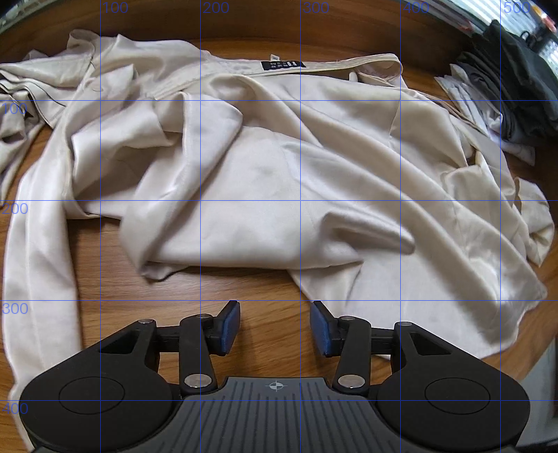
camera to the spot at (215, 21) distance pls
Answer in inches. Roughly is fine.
About 11 inches
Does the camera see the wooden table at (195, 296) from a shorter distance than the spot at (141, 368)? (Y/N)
N
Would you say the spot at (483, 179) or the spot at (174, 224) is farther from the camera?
The spot at (483, 179)
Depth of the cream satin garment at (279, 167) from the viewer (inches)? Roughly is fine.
About 8 inches
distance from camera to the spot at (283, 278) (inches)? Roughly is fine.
About 8 inches
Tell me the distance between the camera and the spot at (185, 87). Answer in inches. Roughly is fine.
About 8 inches
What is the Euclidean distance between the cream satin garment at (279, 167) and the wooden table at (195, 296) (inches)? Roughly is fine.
About 5 inches
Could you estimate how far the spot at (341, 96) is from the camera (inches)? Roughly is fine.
About 10 inches
